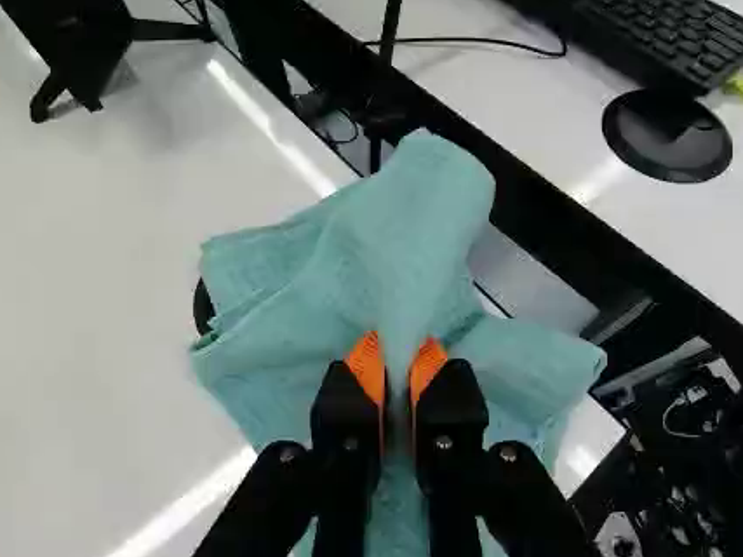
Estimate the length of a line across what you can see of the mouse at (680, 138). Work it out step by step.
Physical span ≈ 9.0 cm
Endpoints: (602, 127), (731, 146)
Span in pixels = √((731 − 602)² + (146 − 127)²) = 130 px
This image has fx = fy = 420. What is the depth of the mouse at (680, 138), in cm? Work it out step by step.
Depth = focal length × physical span ÷ span in pixels = 420 × 9.0 ÷ 130 = 29.1 cm
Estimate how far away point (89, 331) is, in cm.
23.7
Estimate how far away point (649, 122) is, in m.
0.299
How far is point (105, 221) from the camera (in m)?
0.272
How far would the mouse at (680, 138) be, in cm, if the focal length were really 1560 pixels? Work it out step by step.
Depth = focal length × physical span ÷ span in pixels = 1560 × 9.0 ÷ 130 = 108.0 cm
